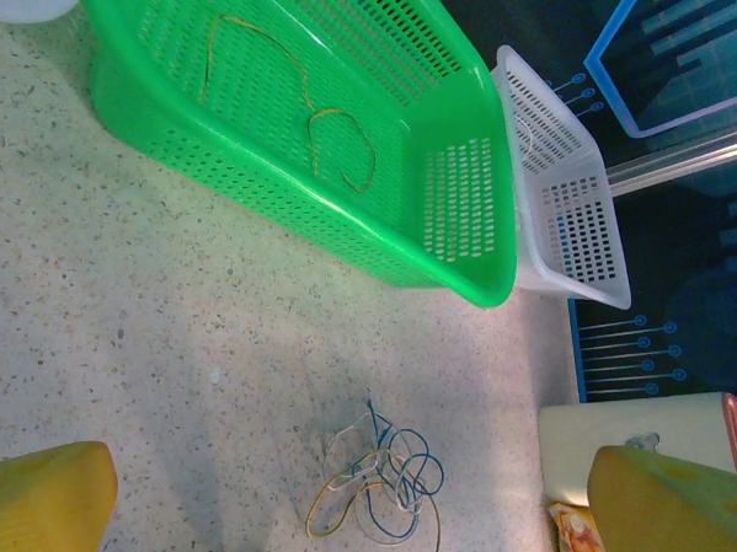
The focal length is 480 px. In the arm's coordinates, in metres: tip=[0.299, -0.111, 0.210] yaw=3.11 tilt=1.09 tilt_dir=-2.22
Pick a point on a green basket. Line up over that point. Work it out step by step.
Green basket: at (186, 123)
Spot straight below the gripper: (35, 462)
Gap right in the image ~ 0.005 m
Gap up in the image ~ 0.141 m
Image right, in the arm's axes = (cos(yaw), sin(yaw)) = (cos(3.11), sin(3.11)) = (-1.000, 0.032)
Image up, in the arm's axes = (-sin(yaw), cos(yaw)) = (-0.032, -1.000)
Move = gap right * image right + gap up * image up = 0.005 * (-1.000, 0.032) + 0.141 * (-0.032, -1.000) = (-0.010, -0.141) m
Target = tip + move = (0.299, -0.111) + (-0.010, -0.141) = (0.289, -0.252) m
Distance to move = sqrt((-0.010)**2 + (-0.141)**2) = 0.141 m
Lined up before the move (within 0.02 m)? 0.141 >= 0.02, so no
